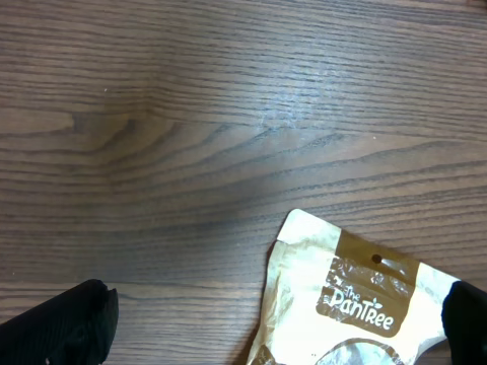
- Which way should I jog the tool to line it up with the packet, left or right? Answer in a sentence.
- Relative to the end effector, the packet falls on the right.
- how far forward must the claw go to be level with the packet
Answer in a sentence.
- The remaining forward travel before the fingers are even with the packet is 110 millimeters.
